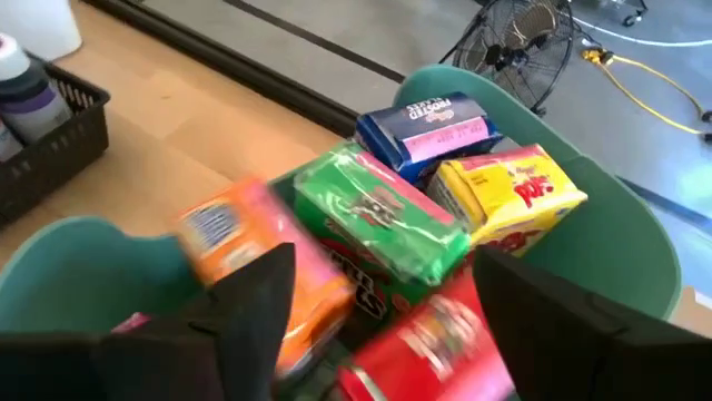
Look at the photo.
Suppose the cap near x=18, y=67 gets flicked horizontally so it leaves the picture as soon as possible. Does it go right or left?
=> left
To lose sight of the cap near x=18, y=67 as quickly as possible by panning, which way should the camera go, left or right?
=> right
